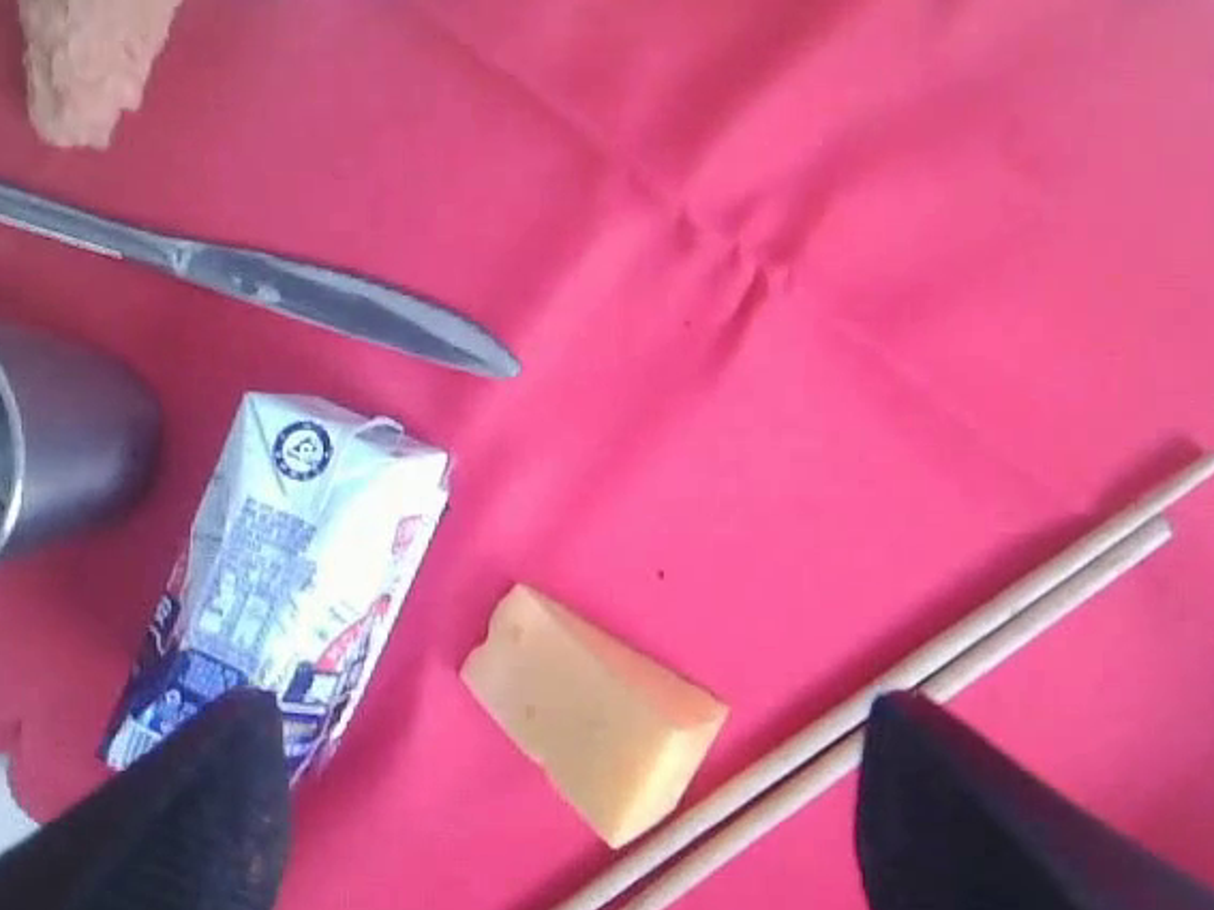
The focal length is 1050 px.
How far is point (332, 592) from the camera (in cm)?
25.3
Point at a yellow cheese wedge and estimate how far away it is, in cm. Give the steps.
Location: (613, 726)
Edge pixels: (548, 771), (622, 646)
Span in the image = sqrt((622 - 548)^2 + (771 - 646)^2) = 145 px
Physical span ≈ 3.8 cm
Depth = focal length * physical span / span in the image = 1050 * 3.8 / 145 = 27.5 cm
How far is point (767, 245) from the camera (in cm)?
27.9
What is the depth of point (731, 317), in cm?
28.2
